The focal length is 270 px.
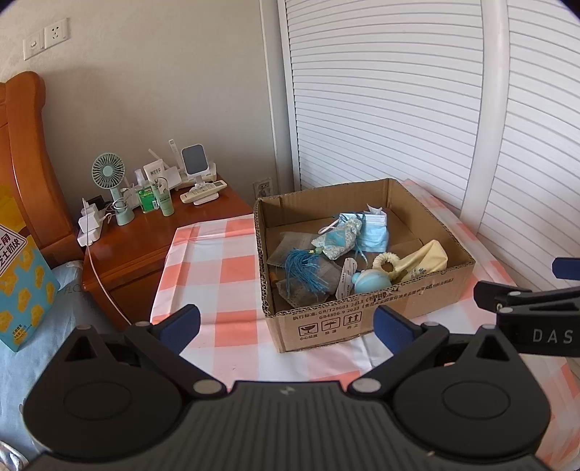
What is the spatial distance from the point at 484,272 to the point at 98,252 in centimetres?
85.0

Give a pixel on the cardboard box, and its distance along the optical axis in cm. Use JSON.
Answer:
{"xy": [363, 319], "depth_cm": 27.8}

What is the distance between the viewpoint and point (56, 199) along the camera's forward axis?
0.536m

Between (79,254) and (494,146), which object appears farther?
(79,254)

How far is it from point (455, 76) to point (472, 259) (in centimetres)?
37.6

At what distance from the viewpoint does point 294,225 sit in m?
0.478

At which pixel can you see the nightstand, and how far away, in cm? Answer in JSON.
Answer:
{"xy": [144, 246], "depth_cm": 59.0}

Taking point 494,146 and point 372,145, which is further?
point 372,145

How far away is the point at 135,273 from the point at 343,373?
514 millimetres

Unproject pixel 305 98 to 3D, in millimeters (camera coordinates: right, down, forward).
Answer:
(65, -506, 843)

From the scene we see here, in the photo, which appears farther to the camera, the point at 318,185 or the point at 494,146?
the point at 318,185

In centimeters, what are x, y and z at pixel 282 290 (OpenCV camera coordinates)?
(-0.6, 5.8, 33.1)

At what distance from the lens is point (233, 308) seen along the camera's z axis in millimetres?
358

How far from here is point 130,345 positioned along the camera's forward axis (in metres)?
0.078

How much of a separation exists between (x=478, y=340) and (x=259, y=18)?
1.087 meters

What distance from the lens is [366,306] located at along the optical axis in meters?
0.265

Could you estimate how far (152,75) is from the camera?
0.677 meters

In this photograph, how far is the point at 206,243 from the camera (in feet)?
1.563

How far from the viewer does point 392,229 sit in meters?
0.432
